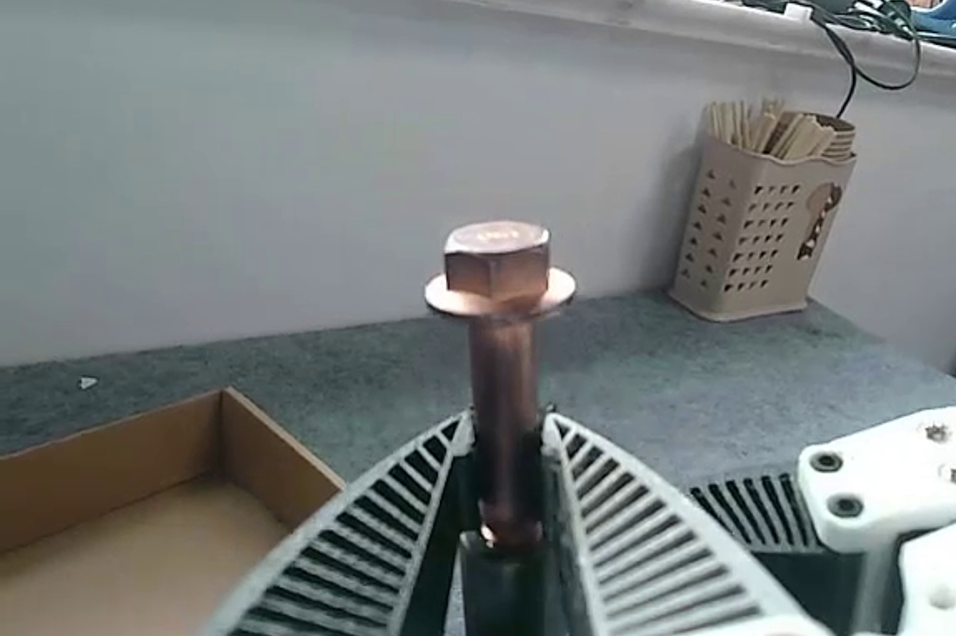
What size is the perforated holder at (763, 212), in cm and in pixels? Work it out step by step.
Real span ≈ 15.5 cm
Opposite edges: (740, 319), (778, 160)
Span in the image = √((778 - 740)² + (319 - 160)²) = 163 px
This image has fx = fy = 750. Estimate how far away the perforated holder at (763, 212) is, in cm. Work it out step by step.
Depth = focal length × real span / span in the image = 750 × 15.5 / 163 = 71.3 cm
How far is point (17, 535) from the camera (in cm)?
33.3
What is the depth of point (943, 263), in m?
1.064
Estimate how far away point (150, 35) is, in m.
0.416
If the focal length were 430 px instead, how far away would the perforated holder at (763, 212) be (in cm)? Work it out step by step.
Depth = focal length × real span / span in the image = 430 × 15.5 / 163 = 40.9 cm
